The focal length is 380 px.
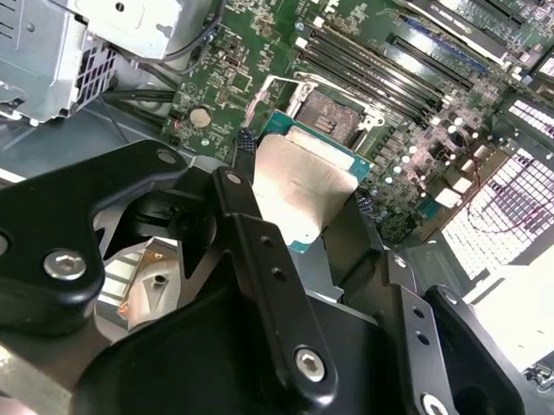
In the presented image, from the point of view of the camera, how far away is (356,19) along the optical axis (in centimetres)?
32.3

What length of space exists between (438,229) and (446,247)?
0.027 m

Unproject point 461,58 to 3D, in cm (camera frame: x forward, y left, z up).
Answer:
(33.9, -16.7, 13.5)

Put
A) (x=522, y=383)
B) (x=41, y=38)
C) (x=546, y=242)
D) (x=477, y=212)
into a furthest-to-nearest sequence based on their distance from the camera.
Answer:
(x=477, y=212) > (x=546, y=242) > (x=41, y=38) > (x=522, y=383)

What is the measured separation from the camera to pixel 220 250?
0.298 feet

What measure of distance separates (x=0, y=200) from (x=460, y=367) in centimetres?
11.1

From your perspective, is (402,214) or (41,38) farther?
(402,214)

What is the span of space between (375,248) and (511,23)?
1.031ft

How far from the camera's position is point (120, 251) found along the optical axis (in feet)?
0.322

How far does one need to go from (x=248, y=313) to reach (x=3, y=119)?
10.98 inches

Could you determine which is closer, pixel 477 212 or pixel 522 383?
pixel 522 383

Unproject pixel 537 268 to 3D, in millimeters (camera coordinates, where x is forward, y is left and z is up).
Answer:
(281, -195, -46)

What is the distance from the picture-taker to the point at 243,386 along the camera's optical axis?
6.1 centimetres

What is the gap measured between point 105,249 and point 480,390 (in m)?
0.097

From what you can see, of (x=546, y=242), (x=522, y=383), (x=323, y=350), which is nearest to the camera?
(x=323, y=350)

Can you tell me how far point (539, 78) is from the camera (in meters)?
0.334

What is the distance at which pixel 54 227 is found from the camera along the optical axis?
0.067 m

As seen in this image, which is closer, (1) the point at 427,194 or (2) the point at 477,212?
(2) the point at 477,212

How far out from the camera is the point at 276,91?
0.357 meters

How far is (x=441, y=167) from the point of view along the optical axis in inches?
15.77

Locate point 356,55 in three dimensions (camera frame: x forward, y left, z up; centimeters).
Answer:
(33.7, -7.1, 13.7)

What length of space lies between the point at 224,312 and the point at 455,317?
0.068 meters

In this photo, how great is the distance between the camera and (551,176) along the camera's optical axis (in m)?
0.308
